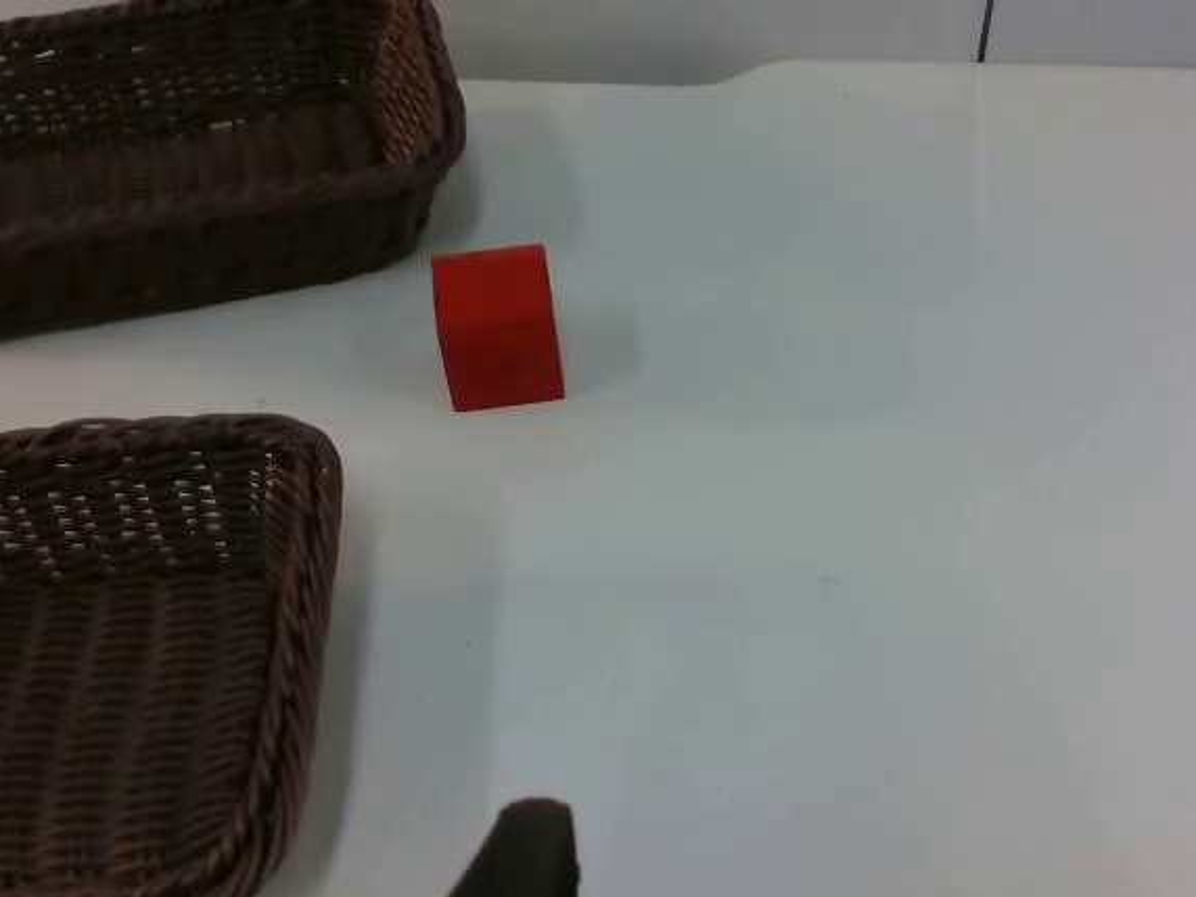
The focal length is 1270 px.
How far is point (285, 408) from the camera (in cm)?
56.4
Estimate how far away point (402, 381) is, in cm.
57.2
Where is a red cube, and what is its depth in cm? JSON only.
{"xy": [494, 329], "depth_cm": 52.4}
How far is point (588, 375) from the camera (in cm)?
56.9
